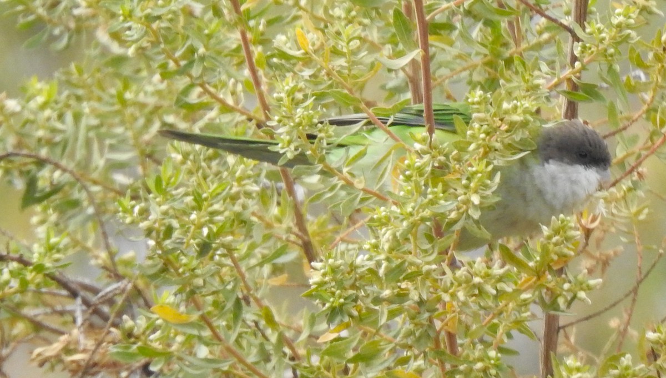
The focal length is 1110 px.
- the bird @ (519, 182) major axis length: 19.5 cm
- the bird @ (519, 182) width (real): 6.3 cm
